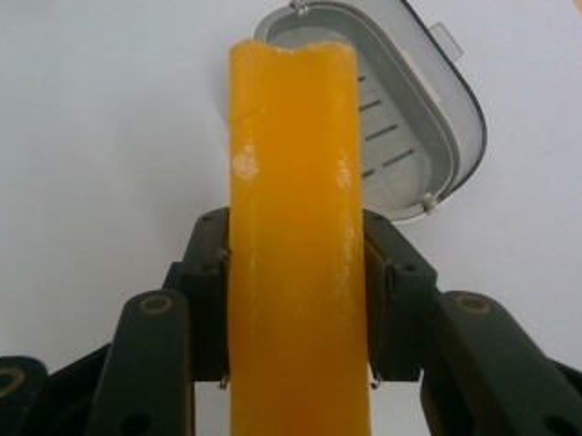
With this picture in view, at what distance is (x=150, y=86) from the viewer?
0.759 ft

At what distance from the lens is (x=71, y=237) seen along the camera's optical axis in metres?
0.208

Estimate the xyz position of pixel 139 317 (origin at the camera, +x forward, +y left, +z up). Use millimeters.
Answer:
(66, 26, -17)

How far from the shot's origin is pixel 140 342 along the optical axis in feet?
0.197

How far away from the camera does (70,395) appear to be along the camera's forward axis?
60mm

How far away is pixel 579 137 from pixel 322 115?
252 mm

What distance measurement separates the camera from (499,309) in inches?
2.92

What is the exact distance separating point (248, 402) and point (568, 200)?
253 millimetres

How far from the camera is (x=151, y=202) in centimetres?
21.8

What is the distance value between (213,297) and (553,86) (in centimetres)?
28.9

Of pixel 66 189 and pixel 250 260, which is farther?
pixel 66 189

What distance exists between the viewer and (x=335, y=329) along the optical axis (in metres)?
0.083

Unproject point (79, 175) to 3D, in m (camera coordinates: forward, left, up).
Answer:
(0.215, 0.121, 0.025)

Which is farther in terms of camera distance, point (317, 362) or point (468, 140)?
point (468, 140)

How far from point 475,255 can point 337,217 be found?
0.182 meters

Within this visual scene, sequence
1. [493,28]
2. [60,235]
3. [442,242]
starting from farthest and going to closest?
[493,28] → [442,242] → [60,235]

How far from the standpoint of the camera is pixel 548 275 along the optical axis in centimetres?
24.3

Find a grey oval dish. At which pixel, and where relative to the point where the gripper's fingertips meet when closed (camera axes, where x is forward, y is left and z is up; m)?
(426, 137), offset (0.104, -0.073, 0.051)

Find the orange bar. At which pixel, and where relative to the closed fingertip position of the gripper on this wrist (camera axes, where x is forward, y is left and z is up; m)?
(295,237), offset (-0.028, -0.002, 0.004)
